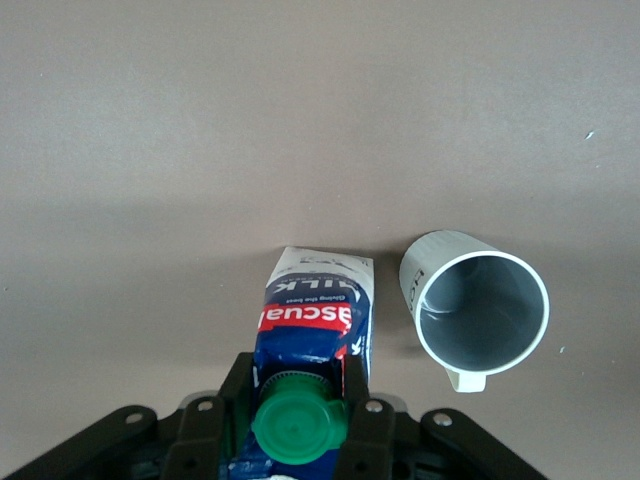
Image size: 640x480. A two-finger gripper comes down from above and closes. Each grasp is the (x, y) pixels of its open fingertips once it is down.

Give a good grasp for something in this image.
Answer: [[417, 341], [521, 257]]

